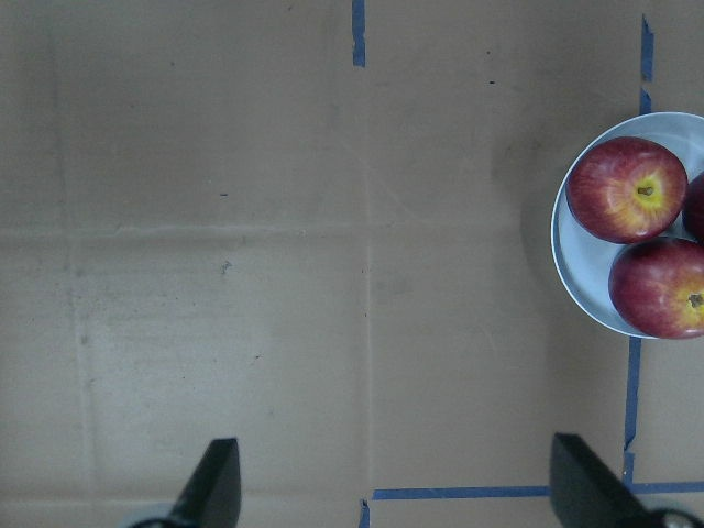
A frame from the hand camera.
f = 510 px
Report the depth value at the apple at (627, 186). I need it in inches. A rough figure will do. about 14 inches
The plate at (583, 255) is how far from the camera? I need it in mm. about 422 millimetres
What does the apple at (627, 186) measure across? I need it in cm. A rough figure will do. about 8 centimetres
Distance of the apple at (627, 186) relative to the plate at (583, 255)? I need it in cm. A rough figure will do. about 8 centimetres
